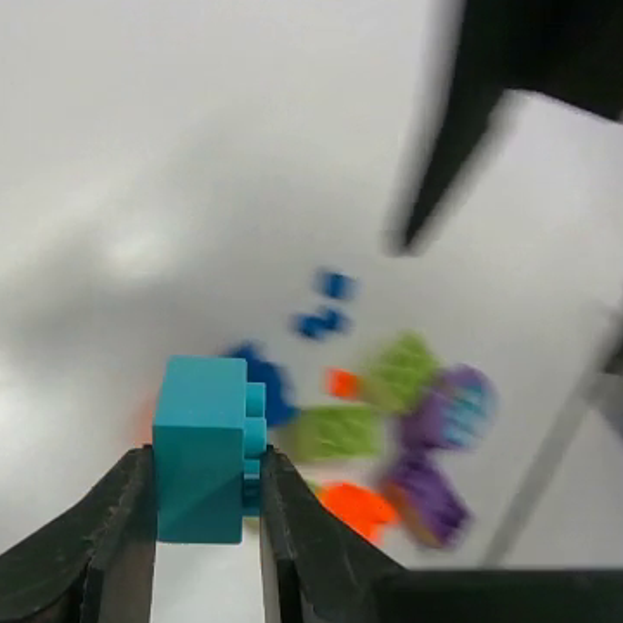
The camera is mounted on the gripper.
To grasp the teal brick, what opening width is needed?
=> Roughly 2.4 cm.
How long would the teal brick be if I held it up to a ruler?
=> Estimated 4.3 cm.
